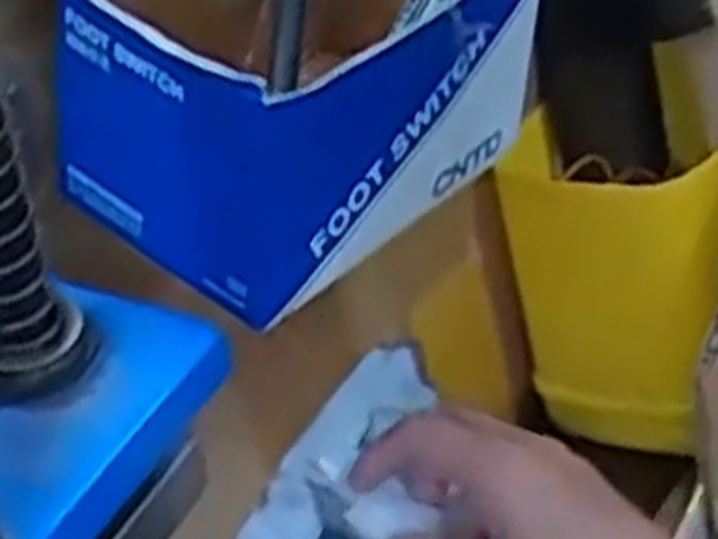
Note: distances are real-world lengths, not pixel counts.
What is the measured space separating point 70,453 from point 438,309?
365mm

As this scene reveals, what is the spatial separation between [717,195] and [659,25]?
0.12 meters

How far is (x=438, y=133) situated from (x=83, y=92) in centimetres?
9.7

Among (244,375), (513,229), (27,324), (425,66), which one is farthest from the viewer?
(513,229)

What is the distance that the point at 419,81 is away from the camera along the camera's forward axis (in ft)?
1.14

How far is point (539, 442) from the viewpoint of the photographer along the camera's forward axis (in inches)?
19.50

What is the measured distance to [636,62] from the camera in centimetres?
63.4

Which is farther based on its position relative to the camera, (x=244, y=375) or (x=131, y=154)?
(x=244, y=375)

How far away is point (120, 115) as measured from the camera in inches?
13.42

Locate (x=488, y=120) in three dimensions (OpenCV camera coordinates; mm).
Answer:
(37, -43, 388)

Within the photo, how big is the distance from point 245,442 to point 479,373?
21.0 cm

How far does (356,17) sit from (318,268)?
0.408 feet

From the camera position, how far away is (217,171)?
12.79 inches

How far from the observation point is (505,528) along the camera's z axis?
1.575 ft

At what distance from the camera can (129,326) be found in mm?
325

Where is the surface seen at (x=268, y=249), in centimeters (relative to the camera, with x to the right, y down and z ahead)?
(-2.3, -0.5, 33.3)

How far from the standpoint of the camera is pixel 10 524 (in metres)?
0.27

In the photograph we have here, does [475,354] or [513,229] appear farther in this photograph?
[475,354]

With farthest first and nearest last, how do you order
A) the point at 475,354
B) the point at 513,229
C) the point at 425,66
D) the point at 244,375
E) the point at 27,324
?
1. the point at 475,354
2. the point at 513,229
3. the point at 244,375
4. the point at 425,66
5. the point at 27,324

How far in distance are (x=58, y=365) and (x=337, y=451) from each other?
27.3 centimetres

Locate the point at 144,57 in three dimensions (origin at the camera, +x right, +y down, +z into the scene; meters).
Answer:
(-0.052, -0.051, 0.320)

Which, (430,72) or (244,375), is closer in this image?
(430,72)

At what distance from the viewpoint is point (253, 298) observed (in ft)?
1.12
